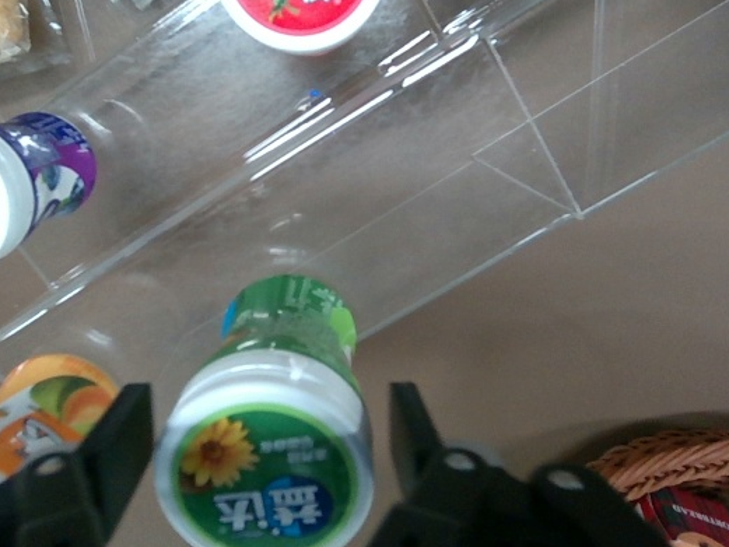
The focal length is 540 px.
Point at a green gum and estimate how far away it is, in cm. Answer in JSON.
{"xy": [272, 430], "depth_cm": 12.6}
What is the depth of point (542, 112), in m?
0.329
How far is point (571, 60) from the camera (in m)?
0.322
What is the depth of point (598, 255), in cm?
34.9
